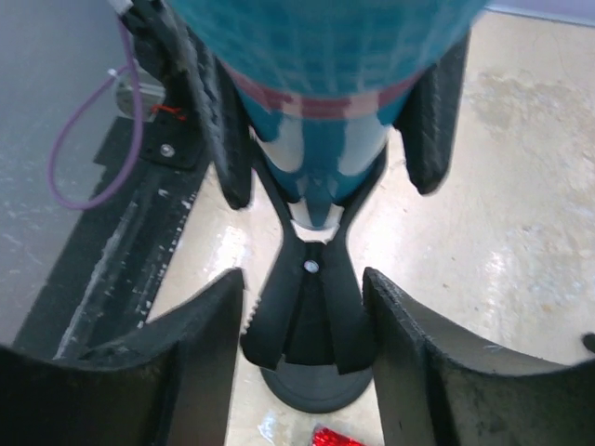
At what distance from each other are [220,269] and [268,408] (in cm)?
13.8

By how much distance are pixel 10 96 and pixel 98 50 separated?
0.12m

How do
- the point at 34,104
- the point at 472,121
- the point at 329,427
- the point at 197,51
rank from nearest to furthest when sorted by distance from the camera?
the point at 197,51 < the point at 329,427 < the point at 472,121 < the point at 34,104

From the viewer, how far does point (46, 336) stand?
38.1 centimetres

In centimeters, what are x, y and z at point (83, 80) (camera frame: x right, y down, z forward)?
(-26.6, -17.7, 50.6)

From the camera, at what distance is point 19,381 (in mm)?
40

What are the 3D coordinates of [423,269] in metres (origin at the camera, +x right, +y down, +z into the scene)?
(0.124, 0.046, 0.395)

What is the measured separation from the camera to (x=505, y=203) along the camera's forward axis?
418 mm

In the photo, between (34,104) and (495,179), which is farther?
(34,104)

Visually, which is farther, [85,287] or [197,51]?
[85,287]

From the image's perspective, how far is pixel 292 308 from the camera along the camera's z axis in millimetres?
115

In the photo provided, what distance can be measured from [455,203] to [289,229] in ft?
1.13

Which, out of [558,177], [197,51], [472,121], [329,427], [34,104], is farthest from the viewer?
[34,104]

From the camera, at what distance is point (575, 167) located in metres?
0.43

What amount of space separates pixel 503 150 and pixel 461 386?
0.45 m

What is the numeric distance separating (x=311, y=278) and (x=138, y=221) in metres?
0.35

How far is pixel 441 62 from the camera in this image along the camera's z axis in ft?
0.24

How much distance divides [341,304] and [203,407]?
0.148 feet

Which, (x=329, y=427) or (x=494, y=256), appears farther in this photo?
(x=494, y=256)

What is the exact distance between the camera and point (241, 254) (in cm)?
41.2

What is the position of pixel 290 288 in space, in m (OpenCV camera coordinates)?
(-0.002, 0.019, 0.116)

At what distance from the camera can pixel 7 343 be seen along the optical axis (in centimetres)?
38.1

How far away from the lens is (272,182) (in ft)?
0.38
